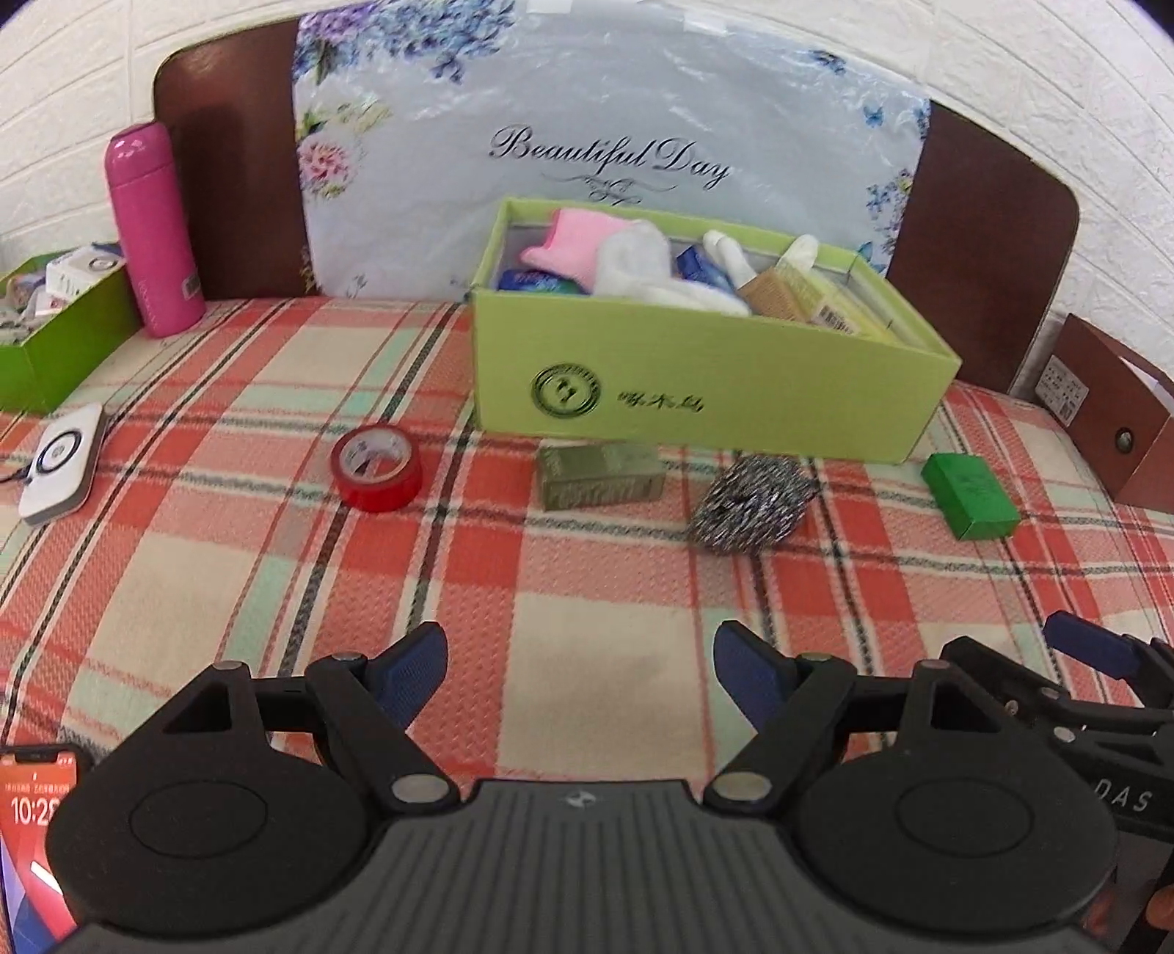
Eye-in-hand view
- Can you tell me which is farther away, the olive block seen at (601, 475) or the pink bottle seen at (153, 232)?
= pink bottle
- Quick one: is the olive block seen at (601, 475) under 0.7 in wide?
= No.
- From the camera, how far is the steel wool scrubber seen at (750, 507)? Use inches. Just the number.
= 9.3
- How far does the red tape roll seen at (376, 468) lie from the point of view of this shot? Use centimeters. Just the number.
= 25.8
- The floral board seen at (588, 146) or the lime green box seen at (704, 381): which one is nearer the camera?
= lime green box
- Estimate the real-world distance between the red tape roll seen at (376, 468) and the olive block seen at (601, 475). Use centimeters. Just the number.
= 11.1
